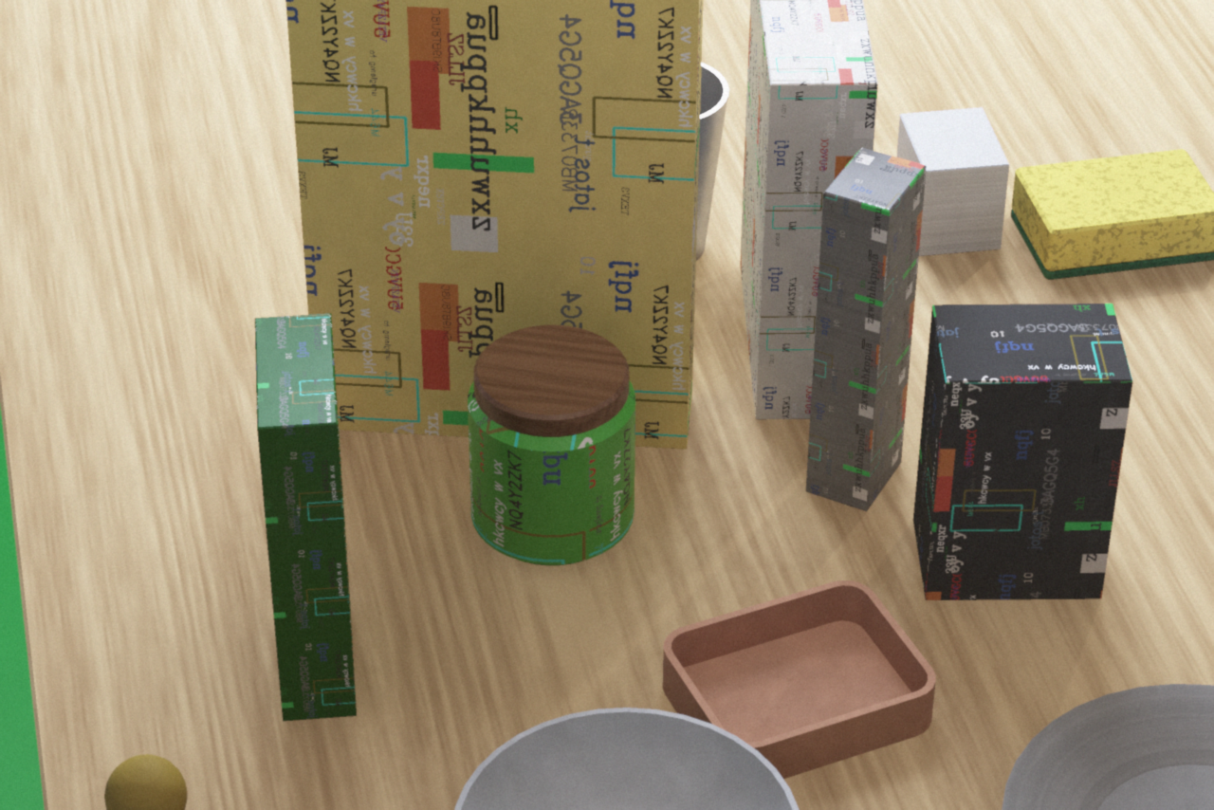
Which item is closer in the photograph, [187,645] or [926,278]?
[187,645]

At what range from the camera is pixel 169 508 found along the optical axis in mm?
1634

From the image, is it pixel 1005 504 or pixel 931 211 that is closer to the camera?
pixel 1005 504

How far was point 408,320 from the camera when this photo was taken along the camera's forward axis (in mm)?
1636

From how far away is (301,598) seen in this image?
145.2 centimetres

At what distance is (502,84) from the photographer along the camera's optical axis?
153.7 centimetres

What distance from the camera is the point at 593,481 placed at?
1561mm

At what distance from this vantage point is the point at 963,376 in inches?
58.60

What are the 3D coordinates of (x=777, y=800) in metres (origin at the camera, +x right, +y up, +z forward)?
(0.081, -0.189, 1.410)

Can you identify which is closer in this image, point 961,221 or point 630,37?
point 630,37

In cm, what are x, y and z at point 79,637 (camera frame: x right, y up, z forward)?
(-27.7, -12.2, 155.1)

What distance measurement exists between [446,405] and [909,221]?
29.5 centimetres

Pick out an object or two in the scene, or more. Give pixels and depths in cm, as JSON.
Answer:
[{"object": "sponge", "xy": [1114, 213], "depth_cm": 180.1}, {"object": "tray", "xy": [803, 676], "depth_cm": 152.6}]

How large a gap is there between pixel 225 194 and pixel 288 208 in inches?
1.74

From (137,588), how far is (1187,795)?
560 millimetres

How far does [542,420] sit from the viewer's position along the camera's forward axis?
153.3 cm

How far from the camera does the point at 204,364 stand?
173.8 cm

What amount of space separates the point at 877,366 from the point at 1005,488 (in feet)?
0.324
